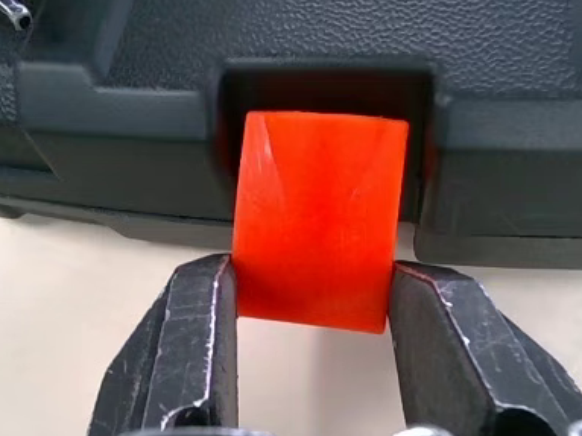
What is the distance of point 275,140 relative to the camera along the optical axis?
103 mm

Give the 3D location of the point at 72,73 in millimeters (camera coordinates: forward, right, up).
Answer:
(112, -41, 27)

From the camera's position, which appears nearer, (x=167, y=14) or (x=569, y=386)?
(x=569, y=386)

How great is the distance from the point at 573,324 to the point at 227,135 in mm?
83

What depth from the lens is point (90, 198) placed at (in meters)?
0.137

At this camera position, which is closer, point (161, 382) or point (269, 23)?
point (161, 382)

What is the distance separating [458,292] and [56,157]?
3.25 inches

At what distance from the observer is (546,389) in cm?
6.6

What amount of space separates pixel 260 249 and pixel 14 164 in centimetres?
7.0

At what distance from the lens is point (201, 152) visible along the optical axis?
10.8 centimetres

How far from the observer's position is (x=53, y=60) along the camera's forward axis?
0.374 ft

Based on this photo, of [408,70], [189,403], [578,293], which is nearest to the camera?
[189,403]

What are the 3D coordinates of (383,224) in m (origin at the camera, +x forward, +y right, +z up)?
(0.101, 0.015, -0.001)

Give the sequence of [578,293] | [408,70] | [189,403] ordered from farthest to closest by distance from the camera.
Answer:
[578,293]
[408,70]
[189,403]

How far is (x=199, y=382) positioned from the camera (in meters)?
0.065

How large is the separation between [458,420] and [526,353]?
1.1 centimetres

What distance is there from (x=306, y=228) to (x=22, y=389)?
9.1cm

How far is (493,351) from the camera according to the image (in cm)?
7.0

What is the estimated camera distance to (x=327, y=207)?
0.332 feet

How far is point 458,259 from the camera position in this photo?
0.137 meters

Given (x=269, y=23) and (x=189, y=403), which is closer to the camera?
(x=189, y=403)

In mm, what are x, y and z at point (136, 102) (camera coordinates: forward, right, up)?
(108, -28, 21)
